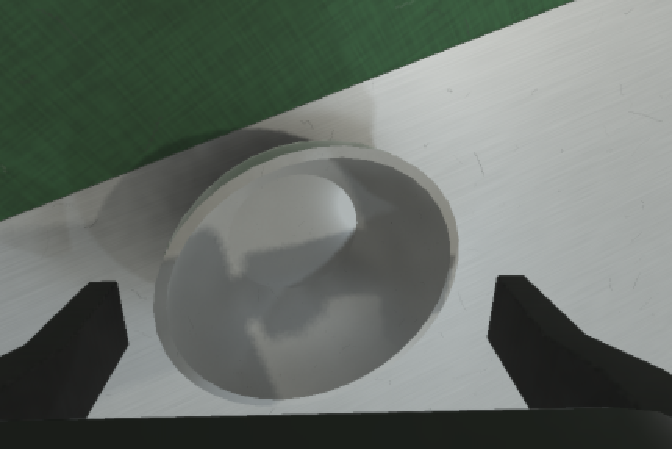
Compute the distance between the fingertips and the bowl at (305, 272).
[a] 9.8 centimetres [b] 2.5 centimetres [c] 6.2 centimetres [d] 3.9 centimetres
[d] 3.9 centimetres
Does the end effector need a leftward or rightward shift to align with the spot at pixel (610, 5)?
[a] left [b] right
[b] right
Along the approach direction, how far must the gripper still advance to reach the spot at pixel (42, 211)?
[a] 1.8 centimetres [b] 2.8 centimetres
[a] 1.8 centimetres
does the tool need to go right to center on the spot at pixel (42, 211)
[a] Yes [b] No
[b] No
